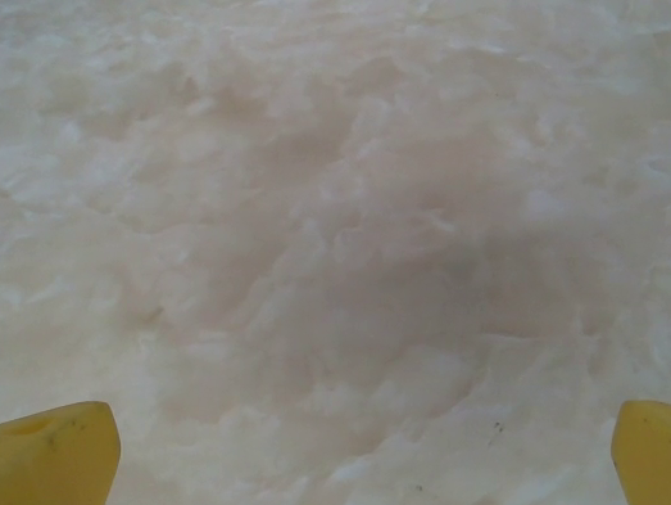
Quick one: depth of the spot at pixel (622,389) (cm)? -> Approx. 19.8 cm
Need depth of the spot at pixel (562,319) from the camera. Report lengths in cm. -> Approx. 21.4 cm
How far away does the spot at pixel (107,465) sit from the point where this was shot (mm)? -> Approx. 95 mm
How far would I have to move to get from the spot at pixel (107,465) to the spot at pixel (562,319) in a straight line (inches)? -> Approx. 7.2 in
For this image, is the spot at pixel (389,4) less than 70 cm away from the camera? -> Yep
